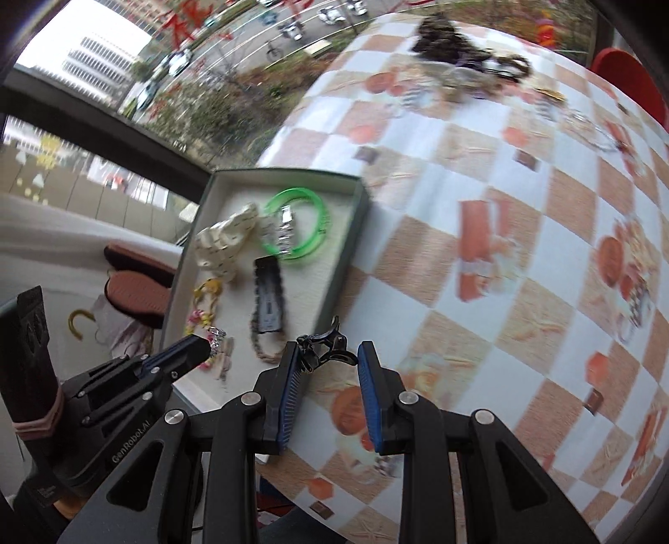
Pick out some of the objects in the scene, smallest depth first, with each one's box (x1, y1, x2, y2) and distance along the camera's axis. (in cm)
- white fabric scrunchie: [194, 203, 258, 282]; 23.5 cm
- green bangle: [262, 187, 329, 259]; 27.2 cm
- beaded bracelet: [185, 278, 222, 369]; 29.4 cm
- brown slipper: [105, 271, 170, 329]; 45.3 cm
- brown slipper: [104, 243, 176, 288]; 49.1 cm

